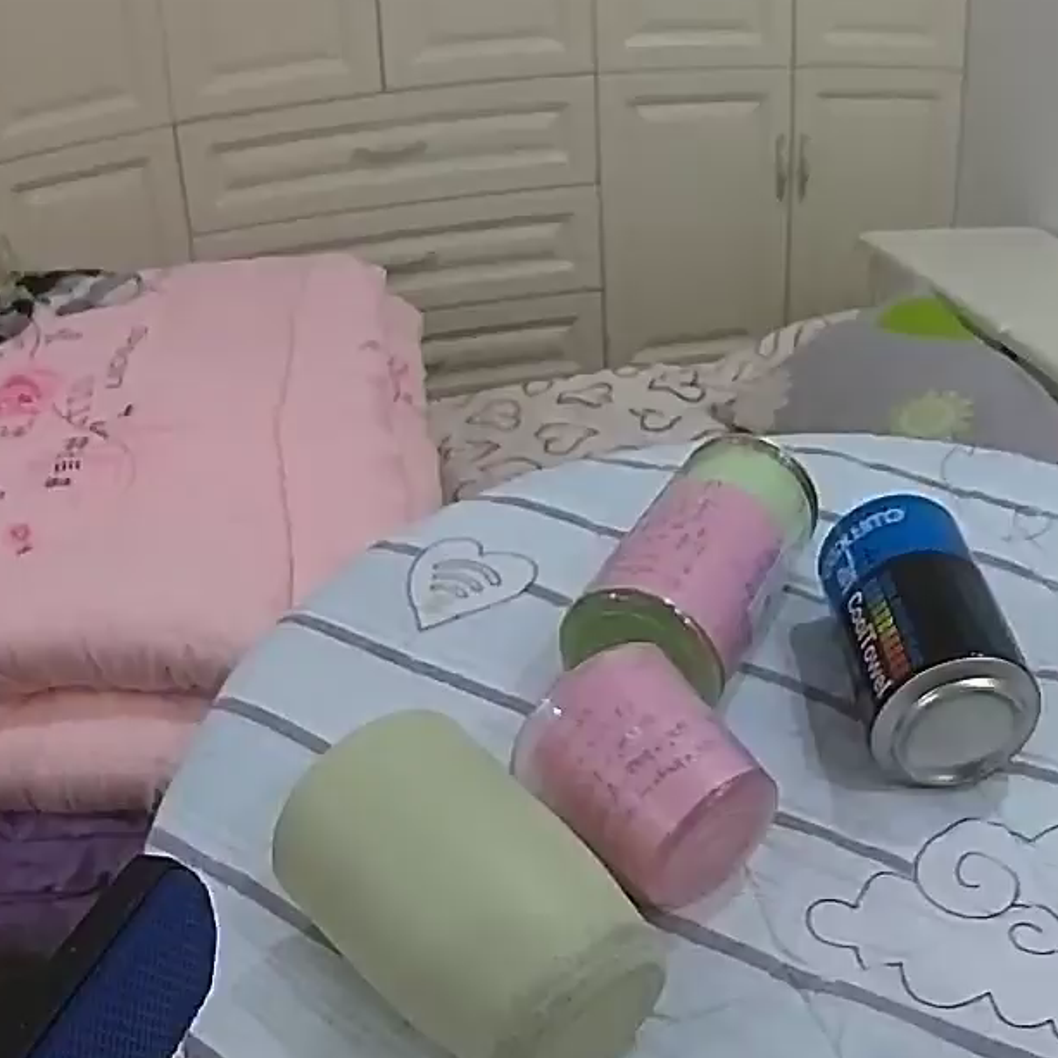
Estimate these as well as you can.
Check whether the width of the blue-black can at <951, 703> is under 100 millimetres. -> Yes
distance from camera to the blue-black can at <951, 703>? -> About 356 millimetres
